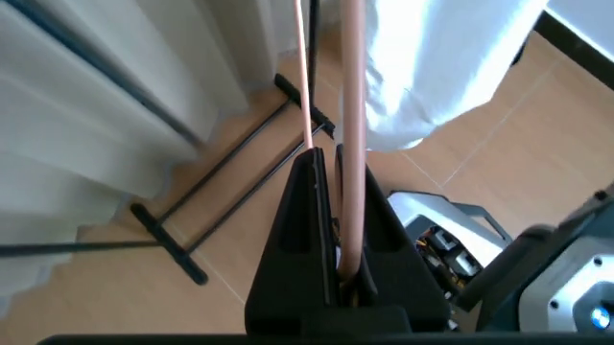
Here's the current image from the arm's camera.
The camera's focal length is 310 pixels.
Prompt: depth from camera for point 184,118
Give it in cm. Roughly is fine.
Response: Depth: 96 cm.

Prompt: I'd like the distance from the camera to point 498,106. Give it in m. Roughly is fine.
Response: I'd say 1.30 m.

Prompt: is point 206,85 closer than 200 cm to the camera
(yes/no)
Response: Yes

